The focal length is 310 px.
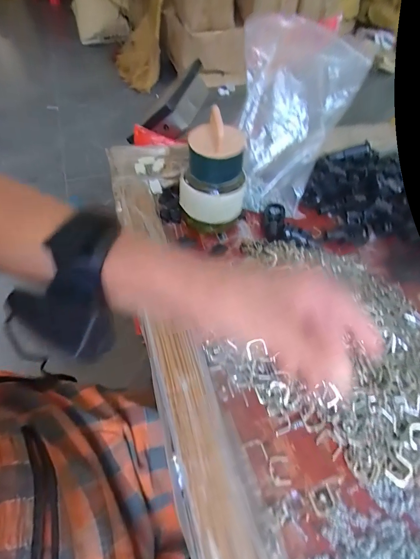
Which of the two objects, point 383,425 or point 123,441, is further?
point 123,441

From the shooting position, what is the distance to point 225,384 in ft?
0.92

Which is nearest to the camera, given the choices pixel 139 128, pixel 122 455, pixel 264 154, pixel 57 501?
pixel 57 501

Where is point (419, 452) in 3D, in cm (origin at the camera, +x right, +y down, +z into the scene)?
(17.1, 14.1, 25.1)

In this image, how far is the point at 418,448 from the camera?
252 millimetres

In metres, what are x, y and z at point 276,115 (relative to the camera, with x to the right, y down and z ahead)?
(0.086, -0.213, 0.398)

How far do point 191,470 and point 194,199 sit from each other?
27.4 centimetres

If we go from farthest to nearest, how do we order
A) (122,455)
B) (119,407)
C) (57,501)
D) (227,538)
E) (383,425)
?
(119,407) → (122,455) → (383,425) → (57,501) → (227,538)

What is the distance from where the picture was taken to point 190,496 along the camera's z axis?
0.713 feet

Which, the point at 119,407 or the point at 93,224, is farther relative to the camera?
the point at 119,407

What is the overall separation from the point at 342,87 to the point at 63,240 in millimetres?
398

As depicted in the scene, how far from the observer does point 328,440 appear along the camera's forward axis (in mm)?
259

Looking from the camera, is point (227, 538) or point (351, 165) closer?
point (227, 538)

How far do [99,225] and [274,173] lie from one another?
298mm

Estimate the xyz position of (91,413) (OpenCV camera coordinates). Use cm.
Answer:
(-12.9, 14.6, 33.5)

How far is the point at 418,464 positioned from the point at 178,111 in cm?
70.9

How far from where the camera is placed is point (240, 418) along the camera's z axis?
0.864 feet

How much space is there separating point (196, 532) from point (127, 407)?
0.18 metres

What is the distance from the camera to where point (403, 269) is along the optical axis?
40.4cm

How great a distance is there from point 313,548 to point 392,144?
55.2 cm

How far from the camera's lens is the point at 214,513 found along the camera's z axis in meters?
0.21

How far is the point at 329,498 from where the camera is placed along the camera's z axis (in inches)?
9.27

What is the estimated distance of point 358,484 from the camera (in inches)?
9.48
